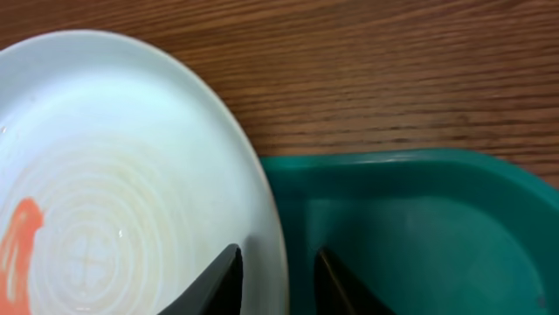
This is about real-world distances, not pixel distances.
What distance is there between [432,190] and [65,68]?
0.170 metres

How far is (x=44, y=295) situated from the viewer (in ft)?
0.430

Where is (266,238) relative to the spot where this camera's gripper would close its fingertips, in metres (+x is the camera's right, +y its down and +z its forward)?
(-0.003, -0.006, 0.006)

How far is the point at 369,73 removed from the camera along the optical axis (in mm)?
128

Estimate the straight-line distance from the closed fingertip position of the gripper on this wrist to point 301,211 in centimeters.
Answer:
3.0

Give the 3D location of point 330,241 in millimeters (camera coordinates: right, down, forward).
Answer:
(22, 35, 116)

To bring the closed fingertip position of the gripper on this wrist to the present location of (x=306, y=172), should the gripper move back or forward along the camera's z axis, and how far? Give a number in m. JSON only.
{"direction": "forward", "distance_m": 0.022}

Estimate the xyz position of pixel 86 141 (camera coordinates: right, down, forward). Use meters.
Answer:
(-0.091, -0.007, 0.134)

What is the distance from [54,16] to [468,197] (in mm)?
252

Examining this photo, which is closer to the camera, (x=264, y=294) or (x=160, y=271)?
(x=264, y=294)

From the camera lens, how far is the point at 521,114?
0.111m

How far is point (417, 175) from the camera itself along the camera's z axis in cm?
10.7

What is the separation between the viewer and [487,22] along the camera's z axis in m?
0.121

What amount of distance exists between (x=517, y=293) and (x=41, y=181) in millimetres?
208

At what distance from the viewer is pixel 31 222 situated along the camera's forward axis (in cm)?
13.8

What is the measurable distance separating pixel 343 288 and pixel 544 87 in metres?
0.117

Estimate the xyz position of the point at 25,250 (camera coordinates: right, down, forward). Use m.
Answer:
(-0.123, 0.046, 0.137)

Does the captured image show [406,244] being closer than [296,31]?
Yes

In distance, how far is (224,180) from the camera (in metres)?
0.114

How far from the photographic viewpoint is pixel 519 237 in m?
0.100

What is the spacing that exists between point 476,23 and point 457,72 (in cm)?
2.4

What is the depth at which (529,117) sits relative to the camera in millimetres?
110

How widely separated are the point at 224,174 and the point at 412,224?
7.7cm

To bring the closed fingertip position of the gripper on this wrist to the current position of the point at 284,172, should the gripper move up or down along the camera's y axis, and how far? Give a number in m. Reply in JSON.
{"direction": "up", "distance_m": 0.028}
